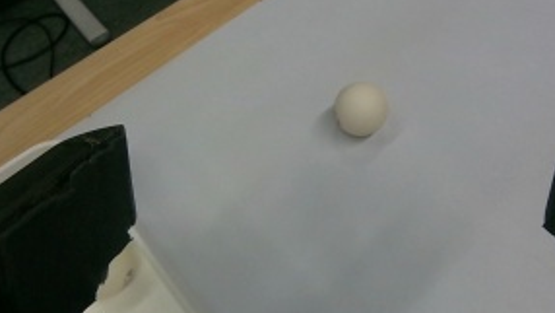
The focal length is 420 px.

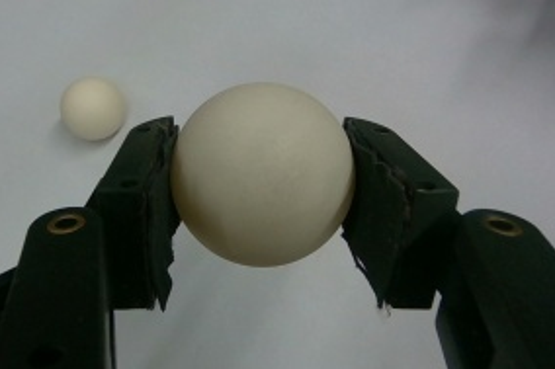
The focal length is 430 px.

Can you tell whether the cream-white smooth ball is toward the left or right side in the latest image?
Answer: Left
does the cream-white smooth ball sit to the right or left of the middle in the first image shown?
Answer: Right
